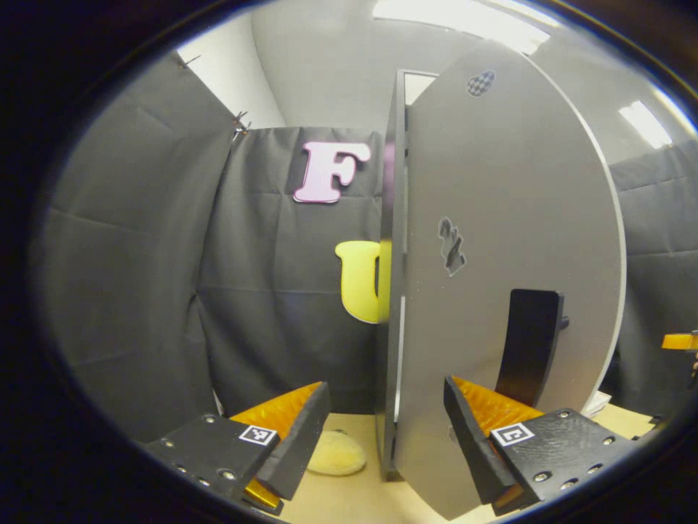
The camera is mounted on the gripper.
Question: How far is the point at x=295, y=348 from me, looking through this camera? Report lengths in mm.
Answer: Approximately 741 mm.

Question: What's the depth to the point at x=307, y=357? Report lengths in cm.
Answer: Approximately 73.8 cm.

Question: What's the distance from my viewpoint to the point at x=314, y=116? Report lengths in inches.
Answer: Approximately 83.4 in.

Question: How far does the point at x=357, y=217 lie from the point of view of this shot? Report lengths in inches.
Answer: Approximately 32.8 in.

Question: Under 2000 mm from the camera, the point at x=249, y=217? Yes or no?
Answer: Yes.

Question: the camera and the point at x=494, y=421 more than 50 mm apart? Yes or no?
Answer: Yes.

